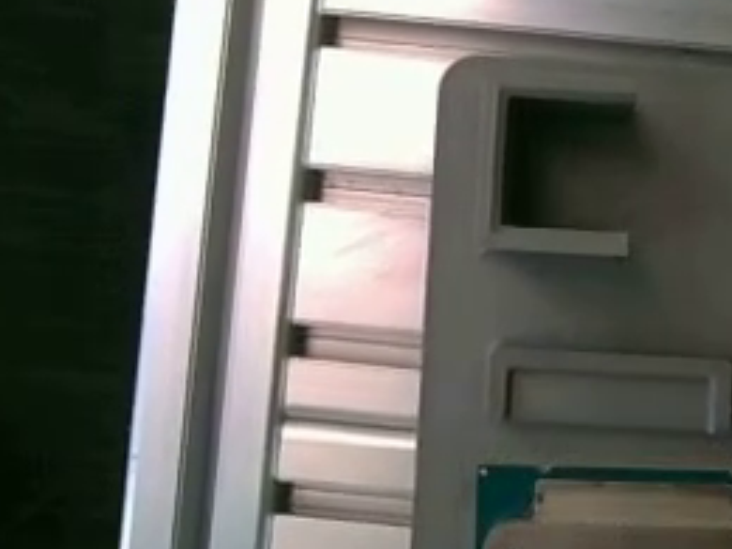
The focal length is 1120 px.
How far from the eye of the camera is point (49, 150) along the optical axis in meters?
1.185

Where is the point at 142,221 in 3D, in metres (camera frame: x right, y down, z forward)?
(-0.218, -0.056, 1.168)

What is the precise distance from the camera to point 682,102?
0.268 meters

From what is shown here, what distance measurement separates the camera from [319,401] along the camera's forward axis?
0.964 feet

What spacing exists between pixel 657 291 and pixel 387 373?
0.235 feet

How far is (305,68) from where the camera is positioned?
29.0cm

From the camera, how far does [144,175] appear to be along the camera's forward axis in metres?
1.166

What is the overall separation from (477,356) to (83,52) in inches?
38.63

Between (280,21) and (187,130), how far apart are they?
0.037 metres

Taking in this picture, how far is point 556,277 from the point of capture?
273mm

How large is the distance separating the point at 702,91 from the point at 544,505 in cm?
14.4

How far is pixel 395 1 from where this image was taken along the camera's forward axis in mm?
287

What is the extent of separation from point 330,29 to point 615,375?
0.378 ft

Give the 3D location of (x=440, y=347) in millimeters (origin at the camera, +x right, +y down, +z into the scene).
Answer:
(19, 18, 278)

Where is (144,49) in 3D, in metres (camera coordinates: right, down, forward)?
(-0.217, -0.228, 1.161)

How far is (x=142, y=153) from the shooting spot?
116.6 cm

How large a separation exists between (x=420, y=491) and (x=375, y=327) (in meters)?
0.042

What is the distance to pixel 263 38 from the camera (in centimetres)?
29.2
